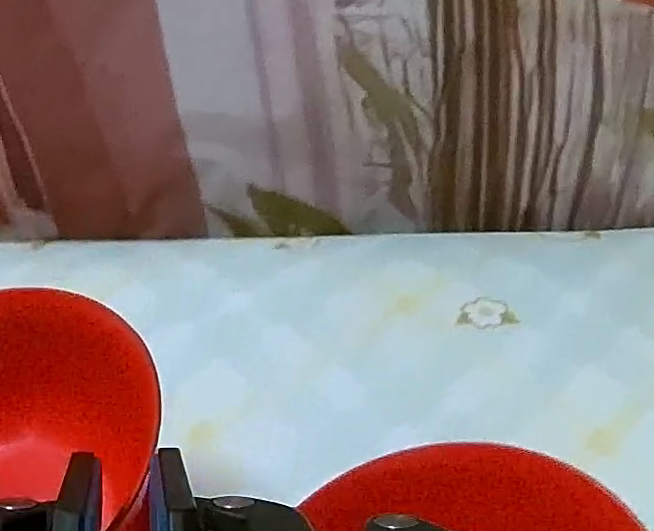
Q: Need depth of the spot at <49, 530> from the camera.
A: It's roughly 9.0 centimetres from the lens.
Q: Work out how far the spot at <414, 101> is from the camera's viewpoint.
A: 39.8 centimetres from the camera.
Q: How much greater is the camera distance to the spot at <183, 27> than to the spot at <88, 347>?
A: Around 20.4 centimetres deeper.
